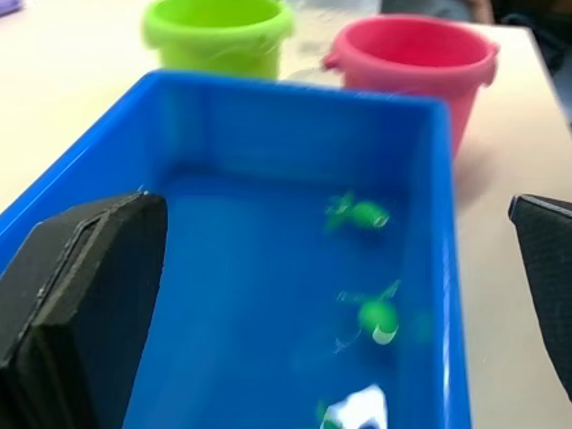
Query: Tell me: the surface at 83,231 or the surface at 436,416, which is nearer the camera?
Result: The surface at 83,231
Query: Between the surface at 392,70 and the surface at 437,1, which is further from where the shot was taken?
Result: The surface at 437,1
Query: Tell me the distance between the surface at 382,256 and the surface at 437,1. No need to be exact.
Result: 754 millimetres
